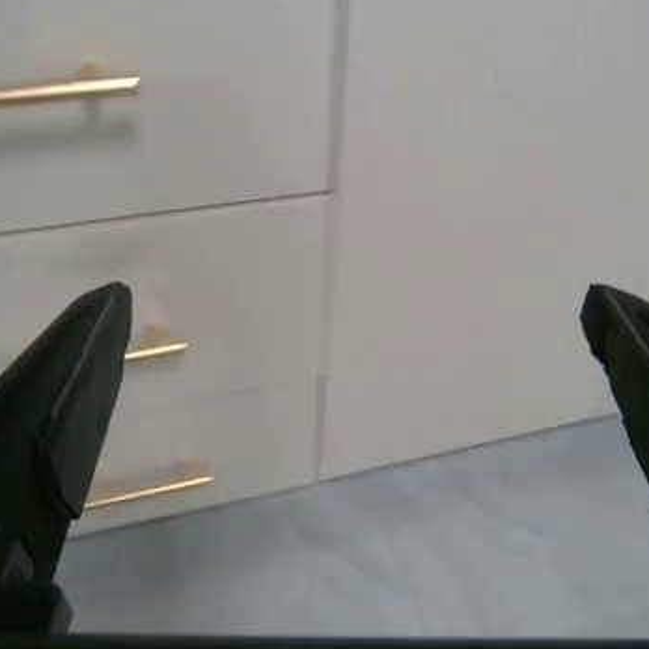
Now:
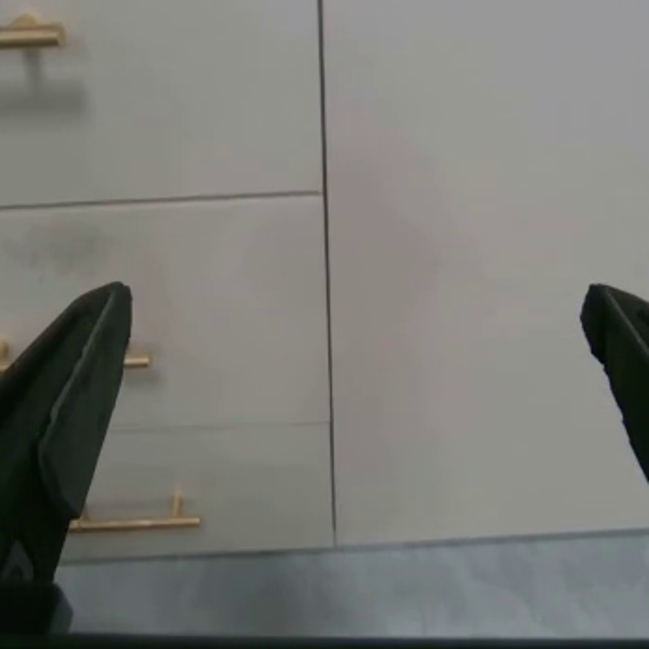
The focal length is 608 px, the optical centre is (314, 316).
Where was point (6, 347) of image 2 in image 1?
hidden
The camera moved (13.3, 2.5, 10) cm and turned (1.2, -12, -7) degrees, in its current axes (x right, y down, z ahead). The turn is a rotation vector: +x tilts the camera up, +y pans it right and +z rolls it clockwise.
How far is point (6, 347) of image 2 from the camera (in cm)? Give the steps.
Match in image 1: hidden, so can't triangulate
Depth by eye ≈ 43.8 cm
